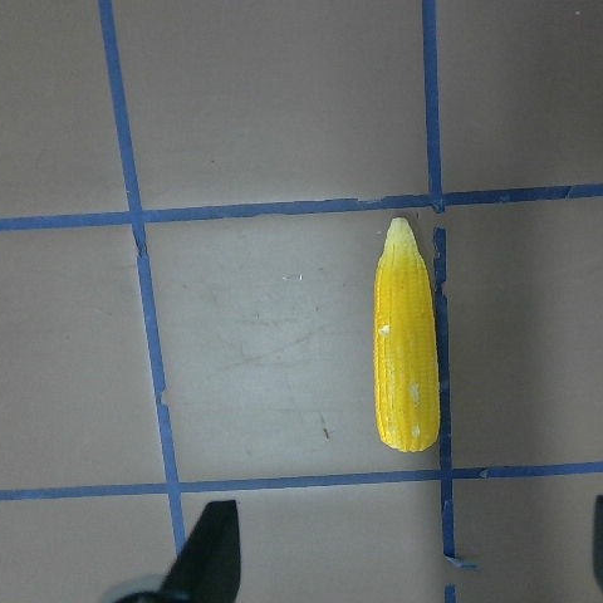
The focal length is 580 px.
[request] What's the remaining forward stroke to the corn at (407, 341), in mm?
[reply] 276
